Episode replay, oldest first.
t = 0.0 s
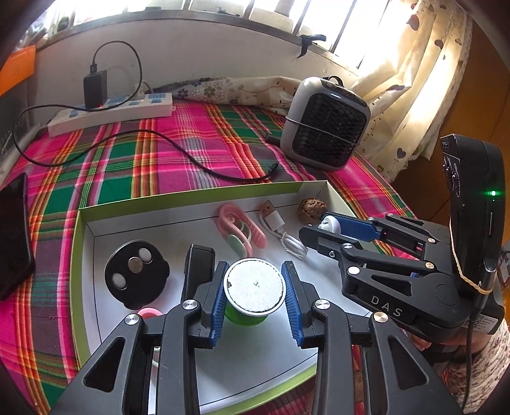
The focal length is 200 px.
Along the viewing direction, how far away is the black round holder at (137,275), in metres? 0.103 m
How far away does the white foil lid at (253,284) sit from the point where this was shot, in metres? 0.099 m
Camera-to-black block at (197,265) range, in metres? 0.114 m
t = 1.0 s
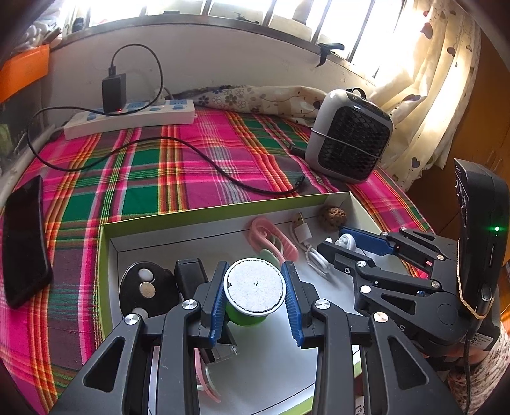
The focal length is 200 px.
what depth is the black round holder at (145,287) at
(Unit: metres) 0.099 m
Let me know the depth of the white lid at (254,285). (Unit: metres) 0.098 m
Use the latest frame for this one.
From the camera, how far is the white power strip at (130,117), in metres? 0.244 m
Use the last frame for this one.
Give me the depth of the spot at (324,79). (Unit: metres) 0.417 m
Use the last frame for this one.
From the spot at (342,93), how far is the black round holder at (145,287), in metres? 0.288 m
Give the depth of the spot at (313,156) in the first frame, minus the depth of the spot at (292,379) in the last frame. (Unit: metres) 0.170 m
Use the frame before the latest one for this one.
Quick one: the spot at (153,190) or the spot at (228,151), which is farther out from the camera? the spot at (228,151)
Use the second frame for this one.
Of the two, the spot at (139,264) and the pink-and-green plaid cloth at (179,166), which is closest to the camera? the spot at (139,264)
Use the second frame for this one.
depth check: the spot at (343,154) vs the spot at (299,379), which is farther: the spot at (343,154)
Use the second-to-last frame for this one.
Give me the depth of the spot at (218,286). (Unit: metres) 0.093 m
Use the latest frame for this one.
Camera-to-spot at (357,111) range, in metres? 0.204 m
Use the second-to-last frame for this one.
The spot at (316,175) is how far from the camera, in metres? 0.281 m
